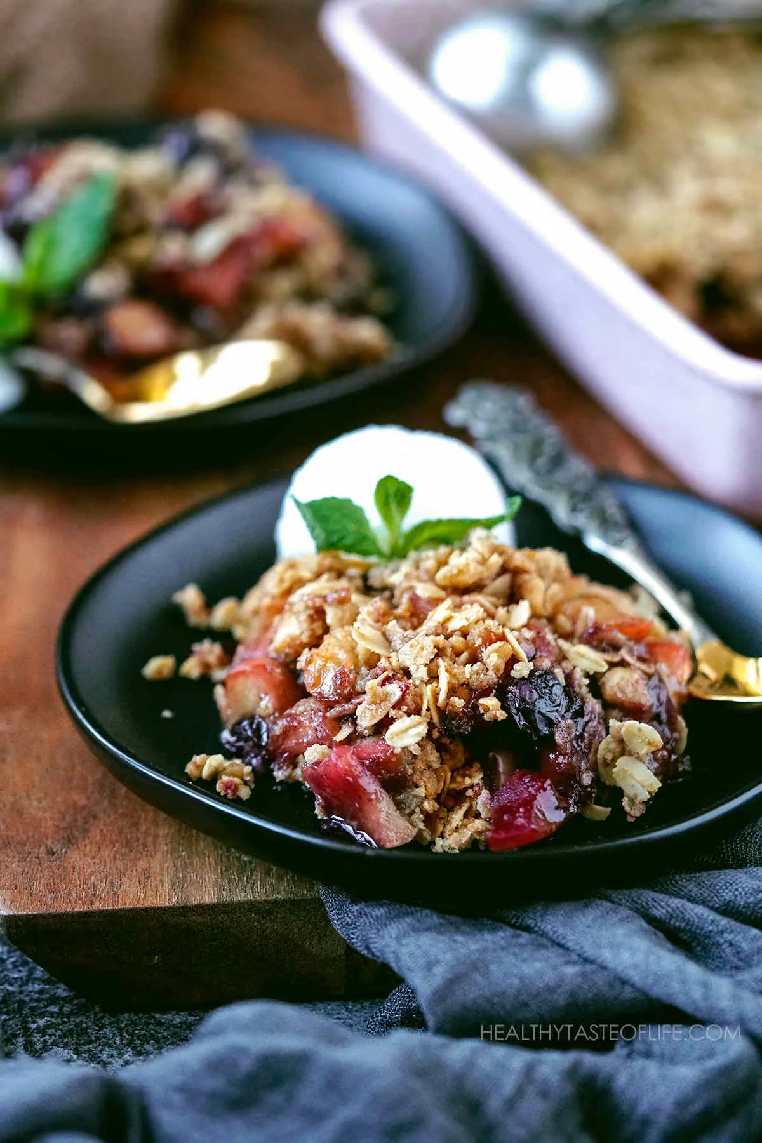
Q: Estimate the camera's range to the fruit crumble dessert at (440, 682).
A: It's about 41.8 centimeters away.
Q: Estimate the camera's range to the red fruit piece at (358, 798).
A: It's about 41.4 centimeters away.
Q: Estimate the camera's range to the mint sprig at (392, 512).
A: It's about 45.9 centimeters away.
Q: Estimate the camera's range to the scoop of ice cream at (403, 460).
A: It's about 48.6 centimeters away.
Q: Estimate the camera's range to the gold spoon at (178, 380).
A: It's about 58.6 centimeters away.
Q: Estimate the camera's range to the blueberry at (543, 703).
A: It's about 41.6 centimeters away.
